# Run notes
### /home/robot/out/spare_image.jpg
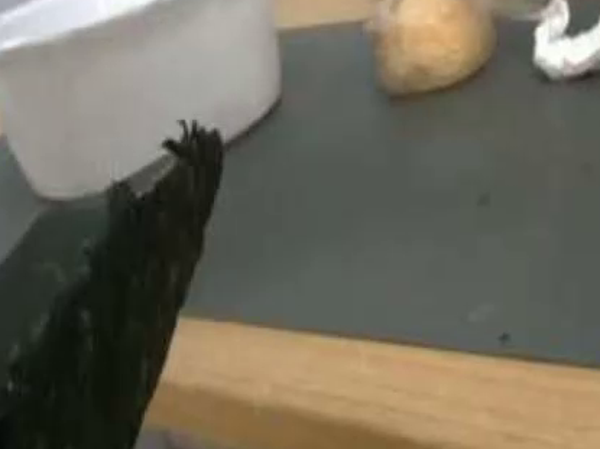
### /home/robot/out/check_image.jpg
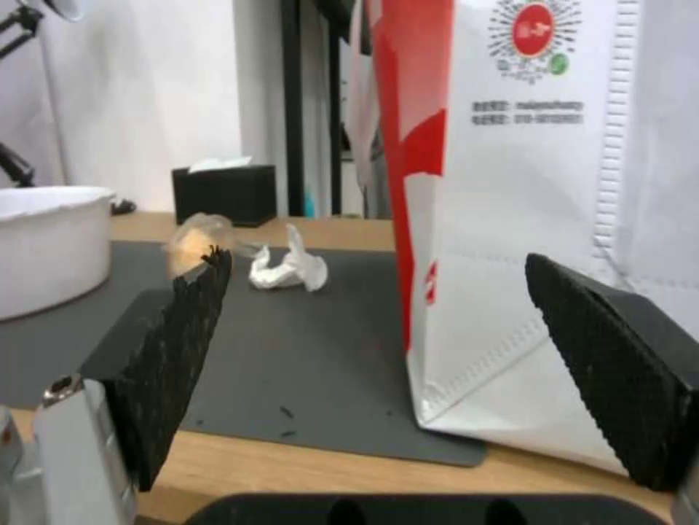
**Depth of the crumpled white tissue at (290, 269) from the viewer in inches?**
Looks like 18.5 inches.

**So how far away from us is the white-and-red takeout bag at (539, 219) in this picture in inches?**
The white-and-red takeout bag at (539, 219) sits about 8.2 inches away.

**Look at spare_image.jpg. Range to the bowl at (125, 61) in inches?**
I'd estimate 18.9 inches.

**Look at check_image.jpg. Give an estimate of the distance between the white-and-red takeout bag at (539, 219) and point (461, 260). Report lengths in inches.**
~1.9 inches

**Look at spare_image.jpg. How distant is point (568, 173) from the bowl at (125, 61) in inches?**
About 11.3 inches, straight-line.

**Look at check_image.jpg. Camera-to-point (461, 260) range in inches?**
About 9.0 inches from the camera.

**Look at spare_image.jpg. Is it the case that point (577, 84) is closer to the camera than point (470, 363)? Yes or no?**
no

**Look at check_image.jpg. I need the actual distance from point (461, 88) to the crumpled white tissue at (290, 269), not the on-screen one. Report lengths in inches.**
I get 12.1 inches.

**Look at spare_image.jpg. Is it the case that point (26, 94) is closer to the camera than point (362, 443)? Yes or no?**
no

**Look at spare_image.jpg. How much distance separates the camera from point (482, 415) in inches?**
Around 9.7 inches.

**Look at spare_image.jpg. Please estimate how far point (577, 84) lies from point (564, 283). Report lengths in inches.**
It's about 7.0 inches.

